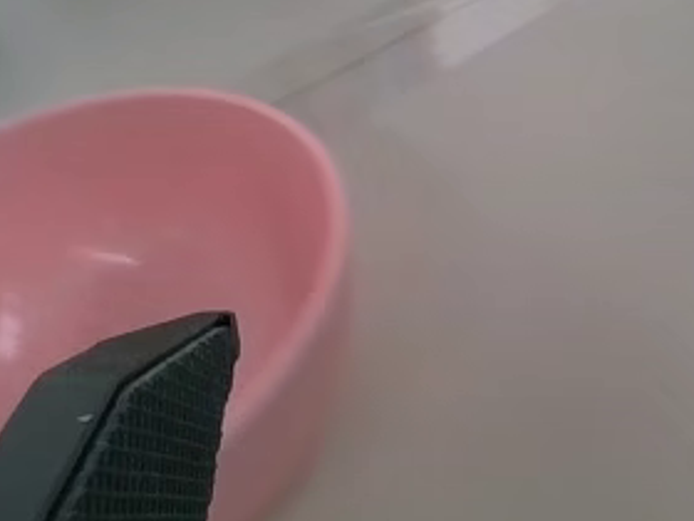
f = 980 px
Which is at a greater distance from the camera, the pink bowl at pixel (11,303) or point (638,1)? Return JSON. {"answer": "point (638,1)"}
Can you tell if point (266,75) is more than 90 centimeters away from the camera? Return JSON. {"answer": false}
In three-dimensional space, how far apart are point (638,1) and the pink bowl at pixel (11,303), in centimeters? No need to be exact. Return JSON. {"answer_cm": 23}
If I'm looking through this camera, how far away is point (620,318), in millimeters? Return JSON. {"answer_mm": 232}
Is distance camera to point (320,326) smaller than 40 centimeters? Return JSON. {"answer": true}
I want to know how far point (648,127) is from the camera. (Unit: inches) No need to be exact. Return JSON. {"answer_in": 11}
